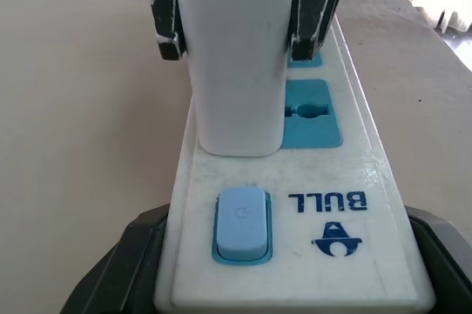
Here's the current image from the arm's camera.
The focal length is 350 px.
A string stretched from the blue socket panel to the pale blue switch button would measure 2.0 inches.
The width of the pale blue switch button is 0.4 inches.
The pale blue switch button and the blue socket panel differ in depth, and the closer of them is the pale blue switch button.
